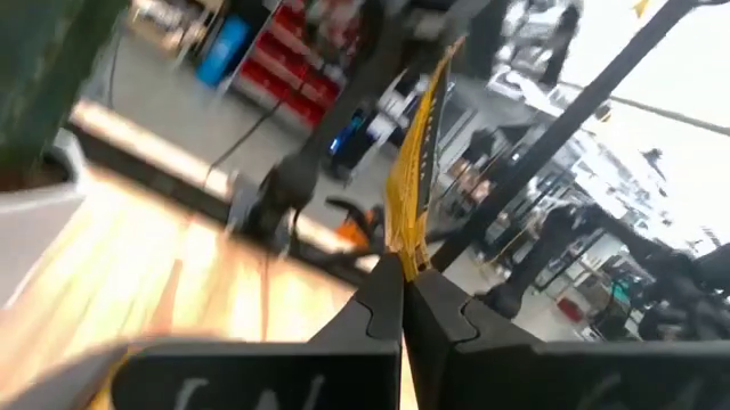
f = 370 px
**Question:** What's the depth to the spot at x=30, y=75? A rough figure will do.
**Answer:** about 24 cm

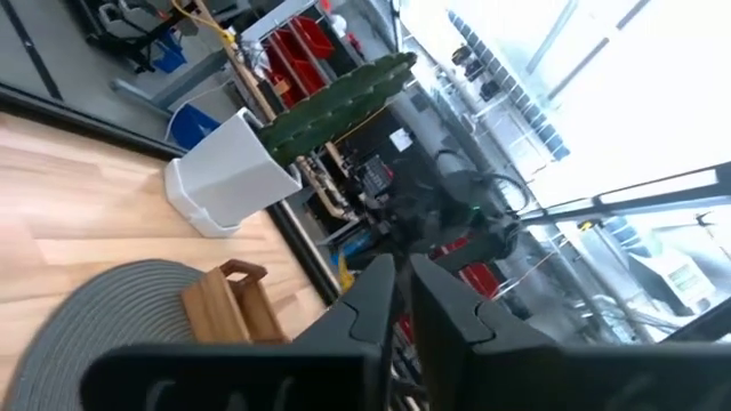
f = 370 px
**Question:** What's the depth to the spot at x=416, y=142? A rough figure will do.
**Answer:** about 506 cm

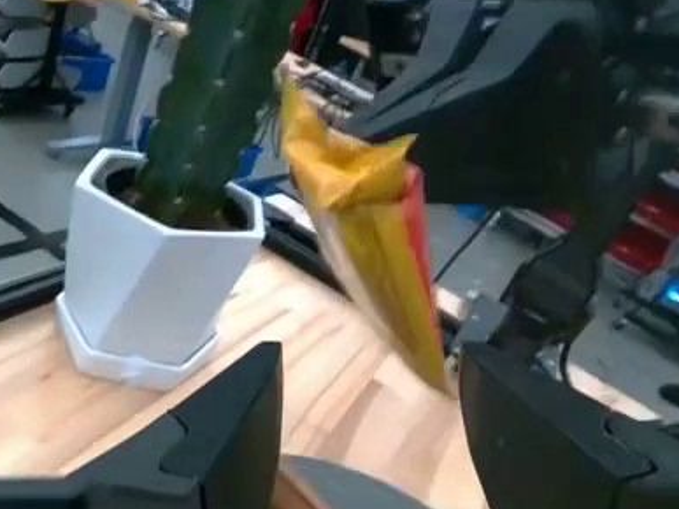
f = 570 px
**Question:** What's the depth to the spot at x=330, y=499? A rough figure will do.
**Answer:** about 40 cm

